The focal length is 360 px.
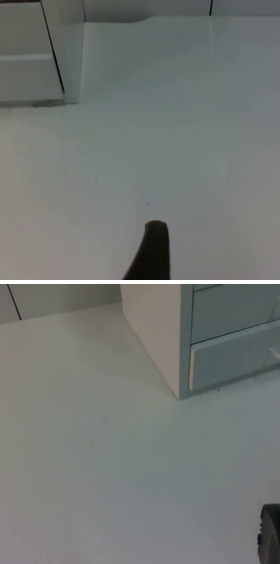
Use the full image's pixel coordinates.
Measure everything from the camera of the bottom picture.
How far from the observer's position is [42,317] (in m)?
0.728

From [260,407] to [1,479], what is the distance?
379 millimetres

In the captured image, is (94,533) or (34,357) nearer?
(94,533)

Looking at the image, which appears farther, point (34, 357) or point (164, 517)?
point (34, 357)

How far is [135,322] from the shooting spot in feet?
2.128

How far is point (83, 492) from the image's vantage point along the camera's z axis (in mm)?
454

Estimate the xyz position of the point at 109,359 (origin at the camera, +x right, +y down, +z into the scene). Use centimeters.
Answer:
(-5.4, -11.4, 63.2)

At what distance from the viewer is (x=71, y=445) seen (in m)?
0.507

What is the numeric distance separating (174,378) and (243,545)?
0.840 ft

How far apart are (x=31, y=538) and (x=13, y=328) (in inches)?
17.66

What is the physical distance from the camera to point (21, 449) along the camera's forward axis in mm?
506

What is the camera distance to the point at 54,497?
1.484 feet

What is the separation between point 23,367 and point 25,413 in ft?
0.375

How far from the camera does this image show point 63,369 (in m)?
0.619

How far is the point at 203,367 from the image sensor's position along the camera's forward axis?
0.507 m

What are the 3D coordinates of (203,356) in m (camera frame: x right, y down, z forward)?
(0.087, -0.092, 0.492)

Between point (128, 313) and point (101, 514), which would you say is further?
point (128, 313)
